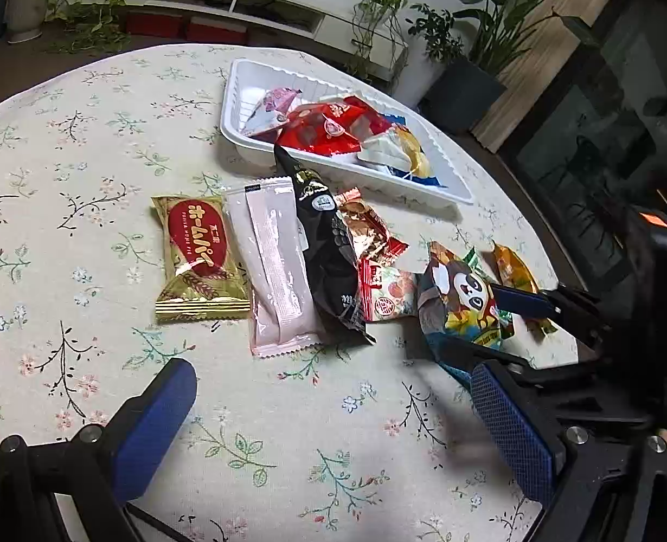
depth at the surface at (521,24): 152.5cm
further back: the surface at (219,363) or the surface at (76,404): the surface at (219,363)
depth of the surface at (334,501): 15.2cm
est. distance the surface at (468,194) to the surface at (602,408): 30.0cm
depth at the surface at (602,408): 12.3cm
